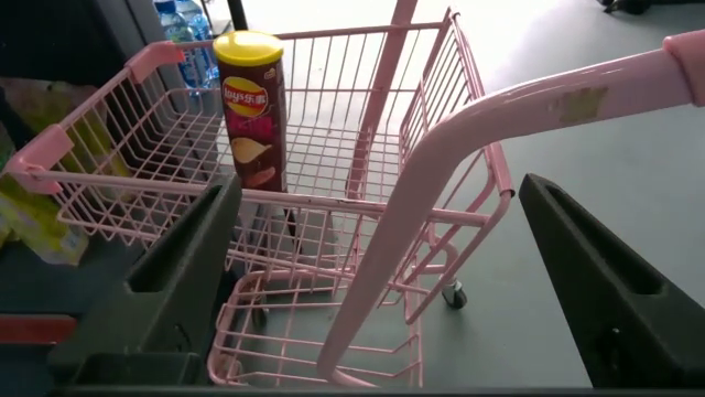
### distance from pixel (668, 328) to pixel (518, 258)? I need it in millimeters. Reply in plain English.
The real-world distance between pixel (668, 328) and pixel (518, 258) is approximately 1087 millimetres.

### Of the pink cart near (573, 94) and pixel (368, 351), which is a longer way from the camera? Reply in plain English.
Looking at the pink cart near (573, 94) and pixel (368, 351), the one further back is pixel (368, 351).

### How far away from the viewer does pixel (165, 274) sit? I need it in millimeters. Reply in plain English.
The range from the camera to pixel (165, 274) is 91 millimetres.

### Camera-wise, pixel (307, 307) or pixel (494, 74), which is closer? Reply in plain English.
In this photo, of pixel (307, 307) and pixel (494, 74), the one closer to the camera is pixel (307, 307).

### If I'm looking through this camera, how far away is pixel (668, 328)? I need it in millimeters. Reply in plain English.
The photo places pixel (668, 328) at a depth of 69 millimetres.

### Distance from camera: which is greater, pixel (585, 182) or pixel (518, 258)? Reply in plain English.
Between pixel (585, 182) and pixel (518, 258), the greater distance from the camera belongs to pixel (585, 182).

